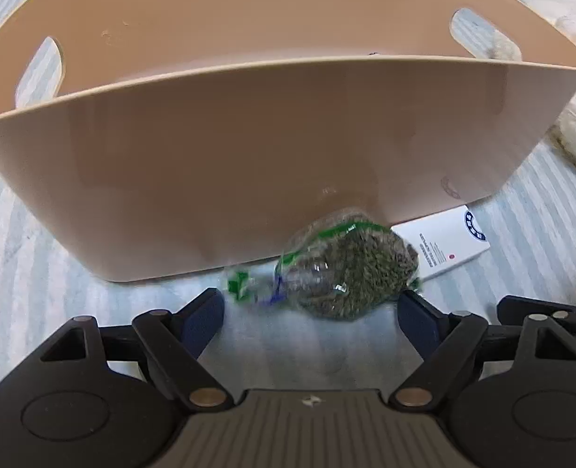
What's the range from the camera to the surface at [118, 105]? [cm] 7 centimetres
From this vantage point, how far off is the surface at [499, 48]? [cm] 31 centimetres
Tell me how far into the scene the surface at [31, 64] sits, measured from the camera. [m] 0.24 metres
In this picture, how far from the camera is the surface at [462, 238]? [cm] 18 centimetres
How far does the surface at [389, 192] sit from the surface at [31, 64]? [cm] 34 centimetres
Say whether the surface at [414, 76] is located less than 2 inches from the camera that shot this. nope
